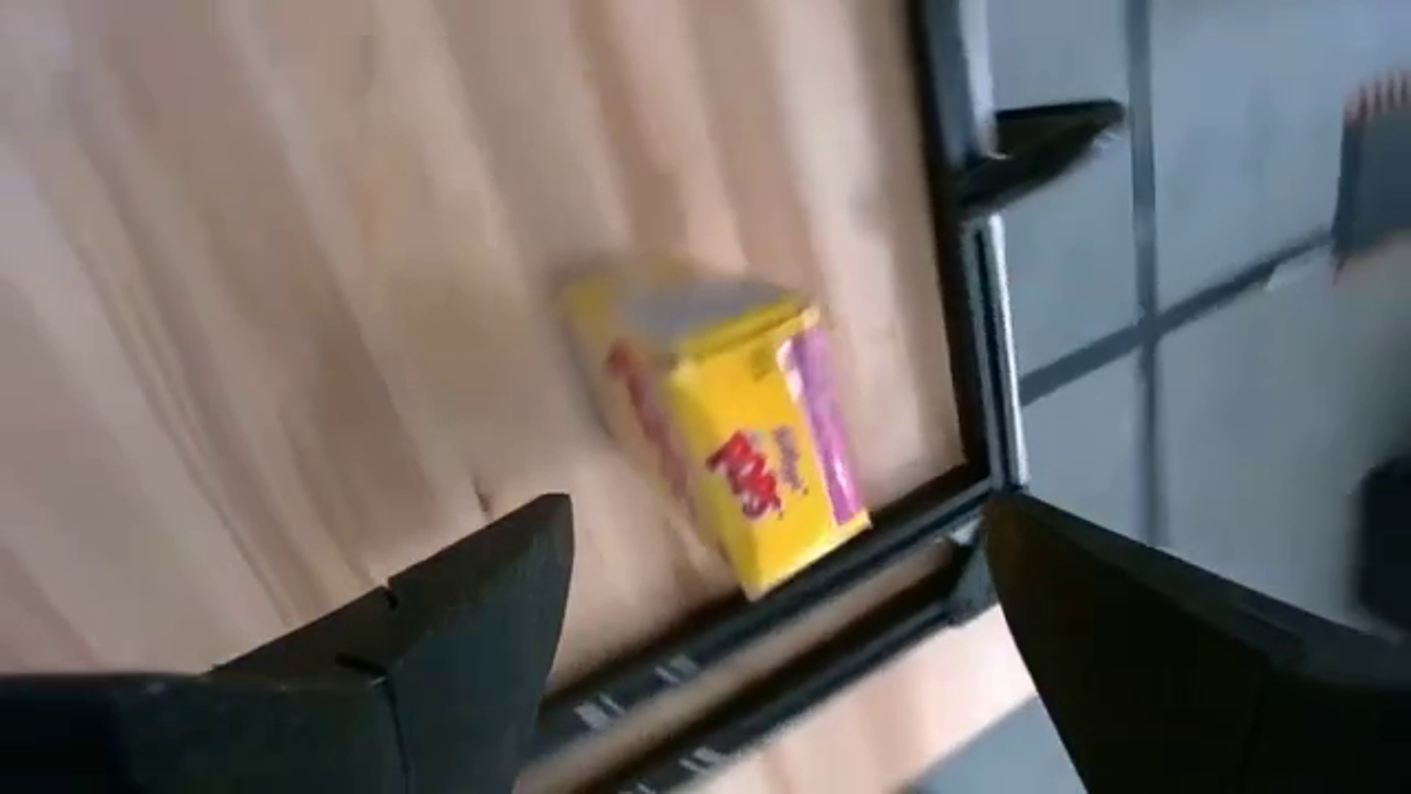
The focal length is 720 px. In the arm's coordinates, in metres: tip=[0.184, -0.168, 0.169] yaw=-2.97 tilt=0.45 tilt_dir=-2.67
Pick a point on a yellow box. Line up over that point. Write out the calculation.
Yellow box: at (717, 422)
Going straight down, the gripper lands at: (544, 346)
Gap right in the picture ≈ 0.015 m
Gap up in the picture ≈ -0.001 m
Picture right, in the arm's axes = (cos(yaw), sin(yaw)) = (cos(-2.97), sin(-2.97)) = (-0.985, -0.171)
Picture up, in the arm's axes = (-sin(yaw), cos(yaw)) = (0.171, -0.985)
Move = gap right × picture right + gap up × picture up = 0.015 × (-0.985, -0.171) + (-0.001) × (0.171, -0.985) = (-0.015, -0.002) m
Goal = tip + move = (0.184, -0.168) + (-0.015, -0.002) = (0.169, -0.170) m
Length of the move = √((-0.015)² + (-0.002)²) = 0.015 m
Already lined up (within 0.02 m)? 0.015 < 0.02, so yes
